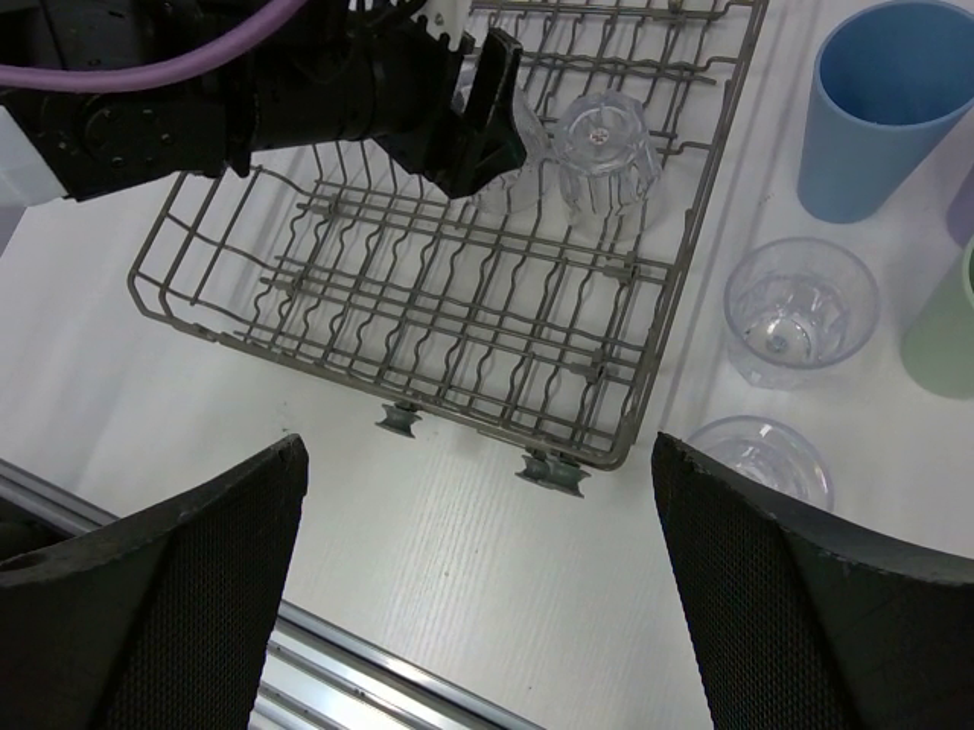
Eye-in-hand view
Relative distance to fingertips: is the light green cup seen at (942, 321) or the blue cup seen at (891, 107) closer? Answer: the light green cup
What is the Euclidean distance from the gripper fingertips to the rack seen at (455, 306)? Answer: around 0.366 meters
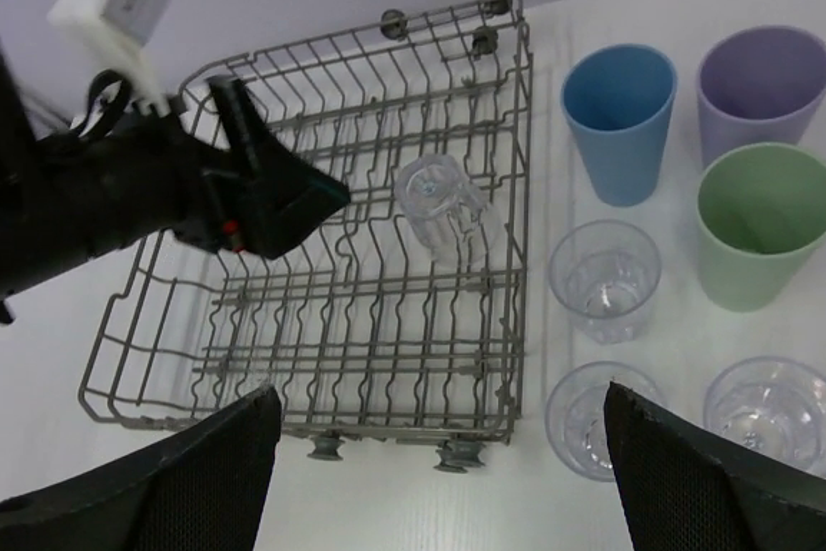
What is the Euclidean distance from the gripper fingertips to the blue cup seen at (619, 110)? Answer: around 0.427 meters
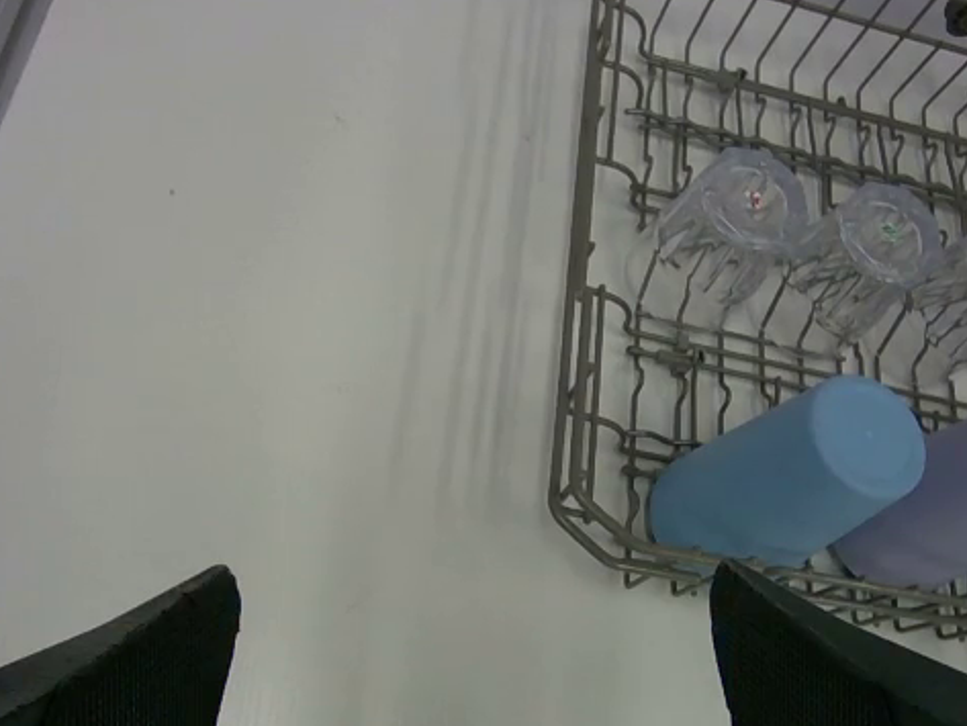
What is the Euclidean distance from the gripper fingertips to the blue cup seen at (788, 473)? Answer: around 0.251 meters
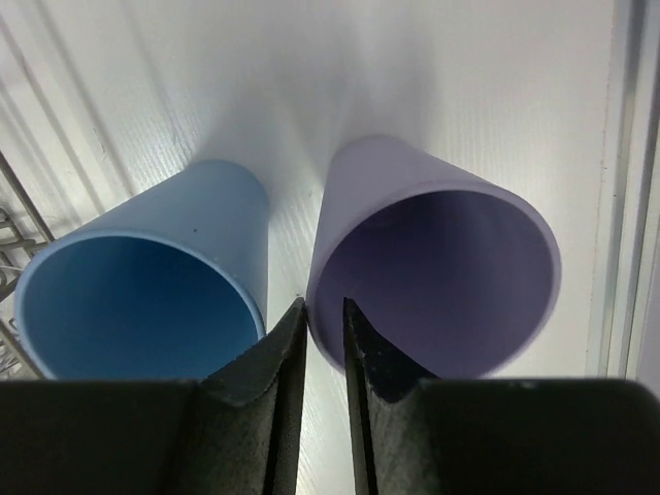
What is the Euclidean distance from the gripper fingertips to the lavender cup seen at (443, 278)? Answer: around 0.074 meters
